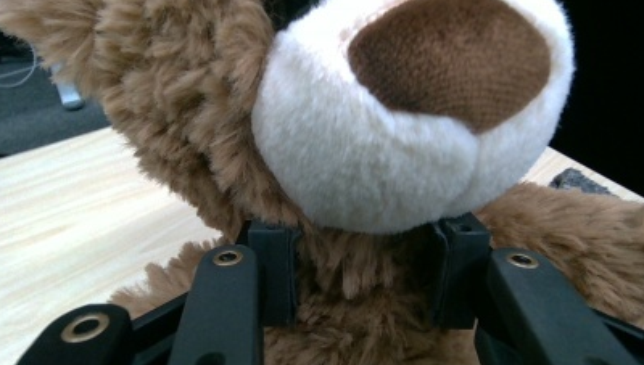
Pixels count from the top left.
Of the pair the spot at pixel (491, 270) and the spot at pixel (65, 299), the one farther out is the spot at pixel (65, 299).
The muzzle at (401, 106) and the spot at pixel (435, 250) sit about 0.037 m from each other.
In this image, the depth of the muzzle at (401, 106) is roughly 0.068 m.
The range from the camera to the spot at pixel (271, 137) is 0.078 m.
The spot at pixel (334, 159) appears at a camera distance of 0.073 m.
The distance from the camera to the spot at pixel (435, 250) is 0.084 m.
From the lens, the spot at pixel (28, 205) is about 0.284 m away.
